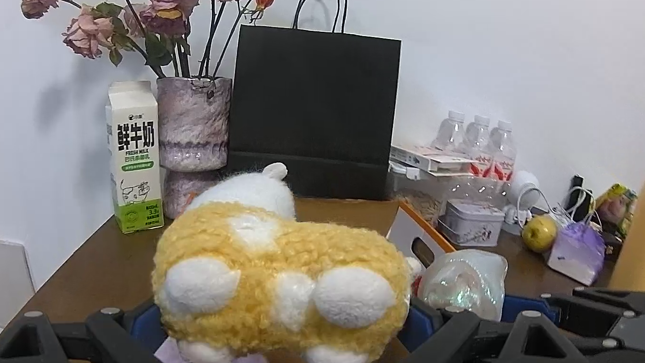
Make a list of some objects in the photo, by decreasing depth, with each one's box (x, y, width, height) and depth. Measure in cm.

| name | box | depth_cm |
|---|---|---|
| clear plastic bottle | [457, 115, 36, 62] | 63.1 |
| clear plastic bottle | [431, 111, 34, 41] | 62.4 |
| clear plastic bottle | [484, 121, 33, 61] | 61.8 |
| yellow pear | [522, 214, 35, 39] | 52.7 |
| black paper bag | [228, 26, 173, 174] | 52.3 |
| flower vase | [157, 77, 75, 95] | 50.9 |
| dried pink rose | [122, 4, 26, 33] | 48.4 |
| white milk carton | [106, 81, 57, 152] | 47.2 |
| dried pink rose | [139, 5, 50, 32] | 40.3 |
| dried pink rose | [62, 5, 52, 53] | 36.7 |

